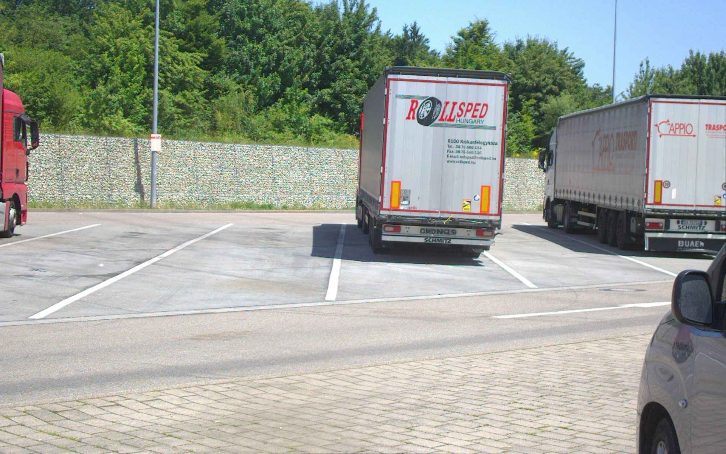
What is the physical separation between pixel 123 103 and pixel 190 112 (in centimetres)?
300

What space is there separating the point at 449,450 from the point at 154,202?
41.6 meters

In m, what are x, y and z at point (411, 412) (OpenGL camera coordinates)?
(0.33, -1.22, -8.37)

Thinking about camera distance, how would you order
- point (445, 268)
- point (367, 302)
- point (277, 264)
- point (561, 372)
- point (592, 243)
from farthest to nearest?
1. point (592, 243)
2. point (445, 268)
3. point (277, 264)
4. point (367, 302)
5. point (561, 372)

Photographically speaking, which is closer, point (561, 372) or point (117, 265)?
point (561, 372)

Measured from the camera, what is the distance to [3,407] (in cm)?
884

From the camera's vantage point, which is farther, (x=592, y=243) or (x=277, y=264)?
(x=592, y=243)

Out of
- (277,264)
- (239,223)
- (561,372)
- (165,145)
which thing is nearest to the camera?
(561,372)

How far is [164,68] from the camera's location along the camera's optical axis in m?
52.7

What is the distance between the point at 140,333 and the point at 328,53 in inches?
1809

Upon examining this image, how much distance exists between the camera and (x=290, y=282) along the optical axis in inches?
851

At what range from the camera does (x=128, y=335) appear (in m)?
13.9

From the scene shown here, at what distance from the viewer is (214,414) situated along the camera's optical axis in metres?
8.15

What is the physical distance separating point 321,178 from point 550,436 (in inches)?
1846

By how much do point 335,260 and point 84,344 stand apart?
13.6 meters

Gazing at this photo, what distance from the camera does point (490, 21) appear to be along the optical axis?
230ft

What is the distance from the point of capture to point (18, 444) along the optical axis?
23.5 ft

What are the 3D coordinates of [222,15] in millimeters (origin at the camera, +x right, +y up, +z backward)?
(-6077, 9040, -57017)

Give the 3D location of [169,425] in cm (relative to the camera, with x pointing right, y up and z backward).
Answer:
(-115, -121, -777)

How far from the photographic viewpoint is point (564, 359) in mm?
11192

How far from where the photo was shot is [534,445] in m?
7.54

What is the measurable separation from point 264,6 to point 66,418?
167 feet

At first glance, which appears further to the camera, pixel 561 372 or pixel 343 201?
pixel 343 201
